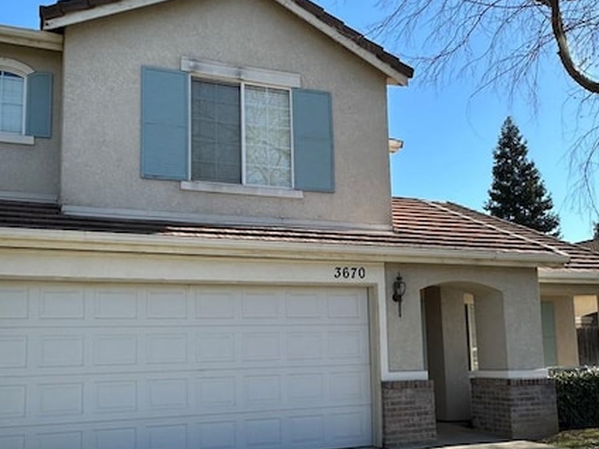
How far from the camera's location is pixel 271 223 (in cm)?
1071

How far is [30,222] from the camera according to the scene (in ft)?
28.5

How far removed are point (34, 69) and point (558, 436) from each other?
10.4 meters

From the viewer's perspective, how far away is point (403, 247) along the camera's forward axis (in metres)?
10.5

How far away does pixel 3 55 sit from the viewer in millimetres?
10425

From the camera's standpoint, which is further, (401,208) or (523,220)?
(523,220)

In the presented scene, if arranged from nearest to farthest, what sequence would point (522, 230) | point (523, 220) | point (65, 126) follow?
point (65, 126) < point (522, 230) < point (523, 220)

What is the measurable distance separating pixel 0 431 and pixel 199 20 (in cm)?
697

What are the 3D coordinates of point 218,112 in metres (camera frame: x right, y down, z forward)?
(-1.33, -1.83, 10.94)

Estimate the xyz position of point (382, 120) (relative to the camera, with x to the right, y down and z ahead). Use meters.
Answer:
(1.49, -1.86, 12.06)

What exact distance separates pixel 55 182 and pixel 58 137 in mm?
711

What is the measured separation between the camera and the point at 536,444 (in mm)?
10410

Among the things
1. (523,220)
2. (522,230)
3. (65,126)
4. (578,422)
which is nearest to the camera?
(65,126)

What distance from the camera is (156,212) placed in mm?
10059

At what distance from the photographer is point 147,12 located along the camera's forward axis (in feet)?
35.2

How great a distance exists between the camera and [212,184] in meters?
10.5

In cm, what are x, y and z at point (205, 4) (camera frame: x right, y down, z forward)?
(-156, -363, 1120)

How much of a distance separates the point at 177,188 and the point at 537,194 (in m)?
38.5

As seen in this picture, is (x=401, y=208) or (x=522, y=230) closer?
(x=401, y=208)

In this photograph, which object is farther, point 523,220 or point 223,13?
point 523,220

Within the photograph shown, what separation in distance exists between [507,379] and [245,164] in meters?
5.75

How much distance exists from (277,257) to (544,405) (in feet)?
18.0

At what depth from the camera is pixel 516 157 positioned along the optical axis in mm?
45277
